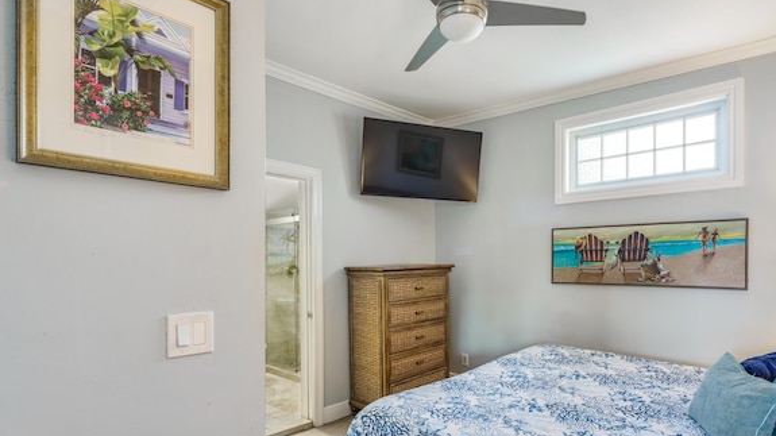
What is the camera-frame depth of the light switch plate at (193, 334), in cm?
109.1
